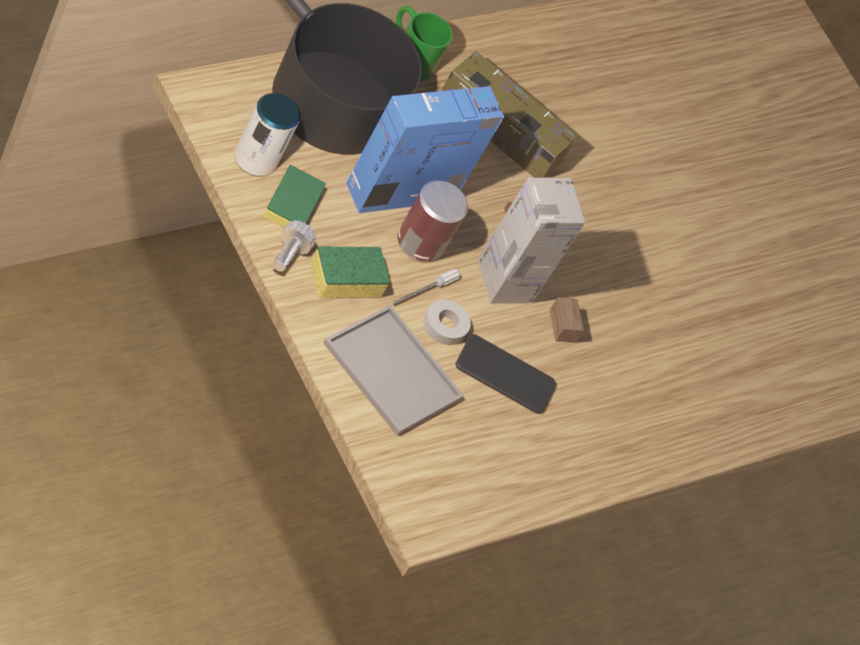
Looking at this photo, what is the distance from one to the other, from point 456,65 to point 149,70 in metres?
0.565

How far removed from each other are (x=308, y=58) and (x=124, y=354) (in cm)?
89.6

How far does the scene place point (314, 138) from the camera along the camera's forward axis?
4.098 meters

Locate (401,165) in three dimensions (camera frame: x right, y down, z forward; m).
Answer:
(-0.042, -0.226, 3.994)

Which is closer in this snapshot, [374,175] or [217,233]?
[374,175]

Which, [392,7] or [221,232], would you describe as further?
[221,232]

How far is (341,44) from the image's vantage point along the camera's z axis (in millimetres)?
4206

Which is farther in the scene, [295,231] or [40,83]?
[40,83]

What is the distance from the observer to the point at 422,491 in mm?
3834

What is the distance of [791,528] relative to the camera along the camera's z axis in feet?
16.991

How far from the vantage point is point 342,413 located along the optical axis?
3861mm

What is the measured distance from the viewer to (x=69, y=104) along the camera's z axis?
4.531 m

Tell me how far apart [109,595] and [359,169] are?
97.7 centimetres

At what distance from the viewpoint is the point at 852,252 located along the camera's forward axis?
14.339 ft

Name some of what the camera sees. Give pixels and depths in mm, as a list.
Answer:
- box (423, 146): 3970 mm

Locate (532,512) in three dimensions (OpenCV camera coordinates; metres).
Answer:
(0.144, 0.267, 3.879)

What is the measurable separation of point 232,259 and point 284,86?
1.028 meters

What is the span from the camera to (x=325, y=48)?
4.210 m
